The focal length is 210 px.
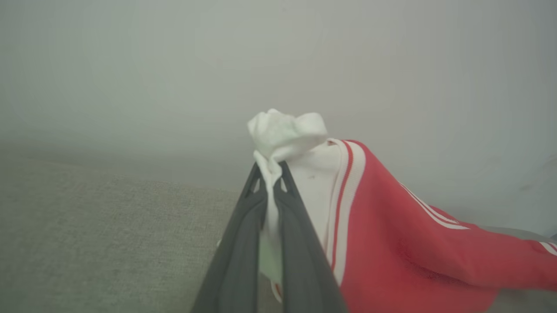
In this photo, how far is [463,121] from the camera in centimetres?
34.8

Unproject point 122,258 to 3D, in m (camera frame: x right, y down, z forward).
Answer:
(-0.109, 0.078, 0.145)

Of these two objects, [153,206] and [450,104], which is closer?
[153,206]

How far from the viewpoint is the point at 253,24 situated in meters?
0.256

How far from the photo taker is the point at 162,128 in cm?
33.1

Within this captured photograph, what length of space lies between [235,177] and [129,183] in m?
0.202

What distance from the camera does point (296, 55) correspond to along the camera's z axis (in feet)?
0.914

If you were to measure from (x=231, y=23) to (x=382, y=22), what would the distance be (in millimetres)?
188

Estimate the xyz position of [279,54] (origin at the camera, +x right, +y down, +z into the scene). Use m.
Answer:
(0.004, -0.125, 0.276)

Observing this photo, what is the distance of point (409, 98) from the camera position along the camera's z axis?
32.0 centimetres

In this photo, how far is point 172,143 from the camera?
1.138 feet

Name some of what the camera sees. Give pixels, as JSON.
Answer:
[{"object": "garment", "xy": [391, 243]}]

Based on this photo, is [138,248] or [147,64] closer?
[138,248]

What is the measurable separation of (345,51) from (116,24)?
287mm

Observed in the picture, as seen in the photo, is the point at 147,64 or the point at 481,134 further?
the point at 481,134

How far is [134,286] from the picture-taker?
0.134 meters

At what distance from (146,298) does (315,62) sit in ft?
0.970

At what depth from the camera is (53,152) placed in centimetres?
32.6
